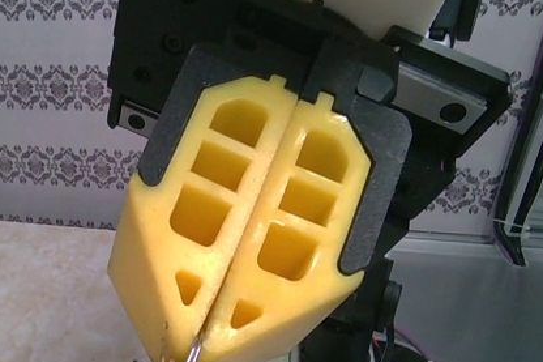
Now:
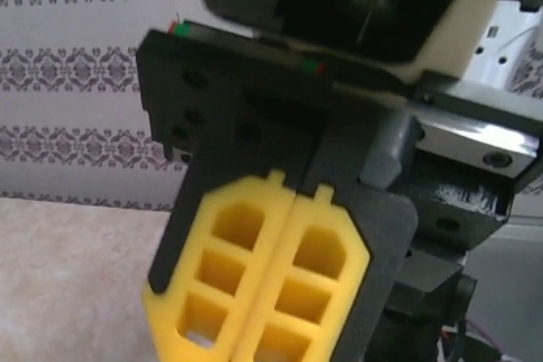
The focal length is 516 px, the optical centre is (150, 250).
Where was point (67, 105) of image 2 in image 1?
[8, 122]
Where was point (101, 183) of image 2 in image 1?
[43, 201]
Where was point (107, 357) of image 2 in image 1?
out of view
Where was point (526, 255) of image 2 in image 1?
[448, 268]
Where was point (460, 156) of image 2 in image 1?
moved
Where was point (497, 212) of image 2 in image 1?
moved
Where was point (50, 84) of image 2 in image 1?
out of view
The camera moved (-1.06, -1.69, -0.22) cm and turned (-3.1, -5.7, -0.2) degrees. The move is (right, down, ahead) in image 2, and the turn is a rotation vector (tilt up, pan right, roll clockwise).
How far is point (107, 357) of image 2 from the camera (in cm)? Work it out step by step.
In image 1: out of view, so can't triangulate
Depth: about 57.1 cm
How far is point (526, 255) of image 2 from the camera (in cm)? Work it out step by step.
In image 1: (448, 268)
Lens distortion: too large to triangulate
Depth: about 64.9 cm
